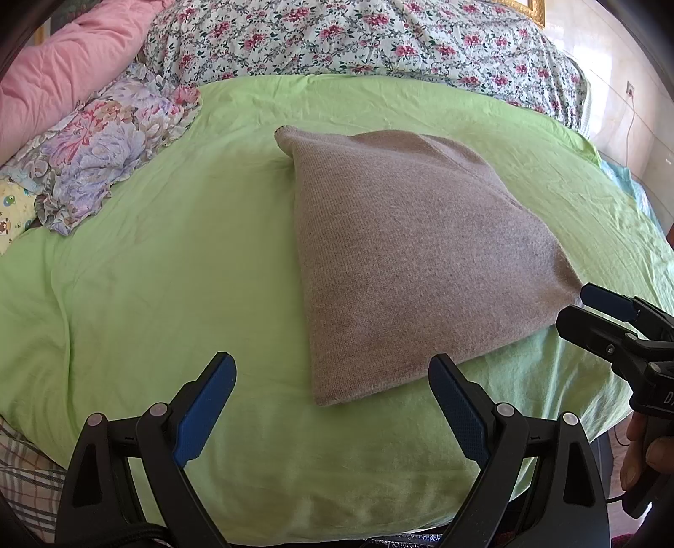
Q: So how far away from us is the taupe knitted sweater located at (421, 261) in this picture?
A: 16.5 centimeters
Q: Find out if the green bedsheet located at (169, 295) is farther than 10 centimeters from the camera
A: yes
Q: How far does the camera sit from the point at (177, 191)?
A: 29.5 centimeters
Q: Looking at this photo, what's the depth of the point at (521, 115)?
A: 50.7 centimeters
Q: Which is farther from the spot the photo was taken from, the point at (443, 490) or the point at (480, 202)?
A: the point at (480, 202)
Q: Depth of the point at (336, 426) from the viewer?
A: 13.8 centimeters
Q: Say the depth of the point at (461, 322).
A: 14.8 centimeters
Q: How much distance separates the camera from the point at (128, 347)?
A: 15.7 centimeters
